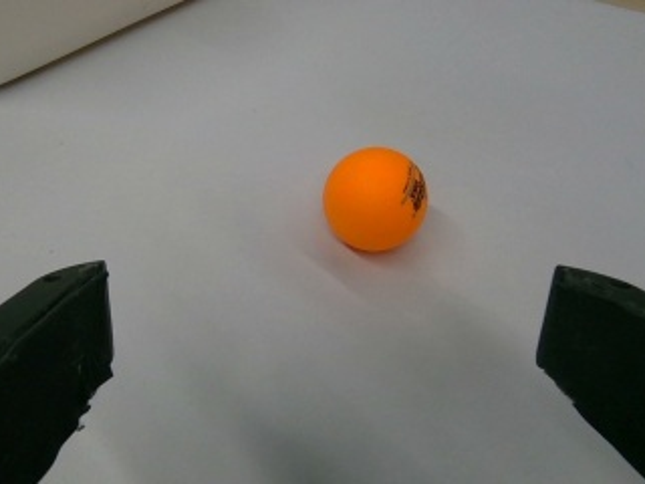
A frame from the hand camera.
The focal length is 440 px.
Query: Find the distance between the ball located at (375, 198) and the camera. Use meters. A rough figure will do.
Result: 0.16 m.
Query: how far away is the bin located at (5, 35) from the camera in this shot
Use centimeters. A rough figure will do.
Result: 24 cm.
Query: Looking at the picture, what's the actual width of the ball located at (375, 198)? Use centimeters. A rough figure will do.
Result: 4 cm.
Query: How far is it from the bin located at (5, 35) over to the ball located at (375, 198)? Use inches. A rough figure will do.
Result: 9 in.
